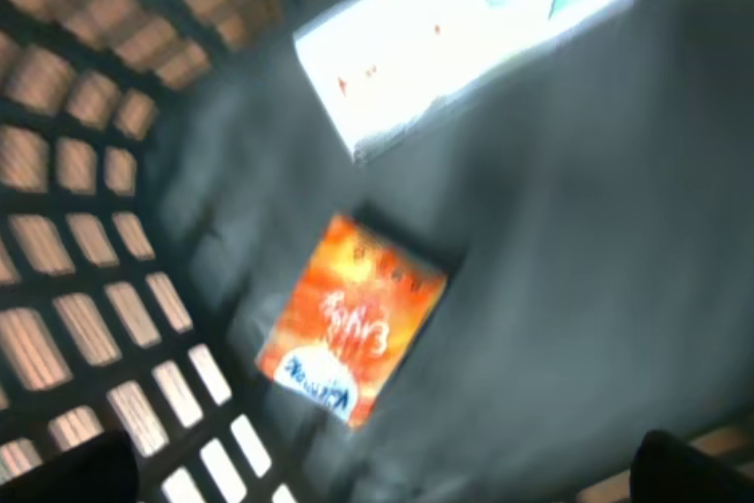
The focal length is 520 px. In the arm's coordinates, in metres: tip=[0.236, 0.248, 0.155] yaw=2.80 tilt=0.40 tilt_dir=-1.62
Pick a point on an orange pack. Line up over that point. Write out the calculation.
Orange pack: pixel (367, 291)
Where the gripper would land: (411, 340)
Error right in the picture ≈ -0.017 m
Error up in the picture ≈ 0.018 m
Picture right, in the arm's axes = (cos(yaw), sin(yaw)) = (cos(2.80), sin(2.80)) = (-0.942, 0.335)
Picture up, in the arm's axes = (-sin(yaw), cos(yaw)) = (-0.335, -0.942)
Move = error right × picture right + error up × picture up = -0.017 × (-0.942, 0.335) + 0.018 × (-0.335, -0.942) = (0.010, -0.023) m
Target = tip + move = (0.236, 0.248) + (0.010, -0.023) = (0.246, 0.225) m
Length of the move = √(0.010² + (-0.023)²) = 0.025 m
Lined up already (within 0.02 m)? 0.025 ≥ 0.02, so no
